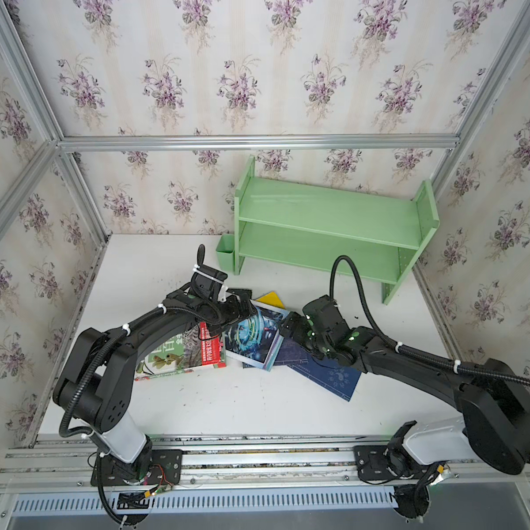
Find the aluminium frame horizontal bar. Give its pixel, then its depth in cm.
(194, 142), 101.8 cm
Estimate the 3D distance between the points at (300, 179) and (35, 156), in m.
0.801
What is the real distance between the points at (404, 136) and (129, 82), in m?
0.824
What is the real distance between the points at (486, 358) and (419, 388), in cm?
56.5
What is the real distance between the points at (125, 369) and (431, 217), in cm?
75.3
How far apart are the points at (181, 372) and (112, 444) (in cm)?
31.2
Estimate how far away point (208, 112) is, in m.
0.973
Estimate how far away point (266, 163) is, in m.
1.092
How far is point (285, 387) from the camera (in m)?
0.874
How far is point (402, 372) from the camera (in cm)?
54.1
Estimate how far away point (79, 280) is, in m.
1.124
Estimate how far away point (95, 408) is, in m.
0.447
